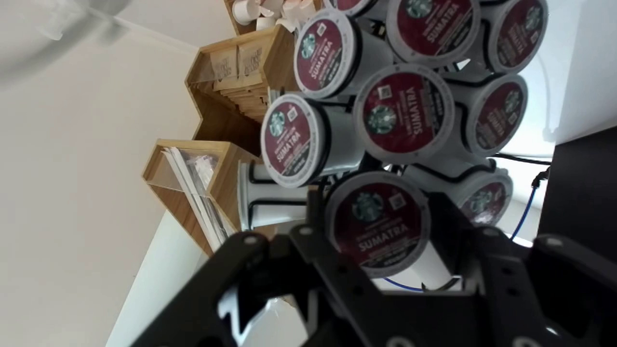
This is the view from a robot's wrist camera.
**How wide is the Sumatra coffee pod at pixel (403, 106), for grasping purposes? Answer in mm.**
roughly 48 millimeters

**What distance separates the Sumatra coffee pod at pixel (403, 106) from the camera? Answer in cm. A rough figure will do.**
roughly 17 centimeters

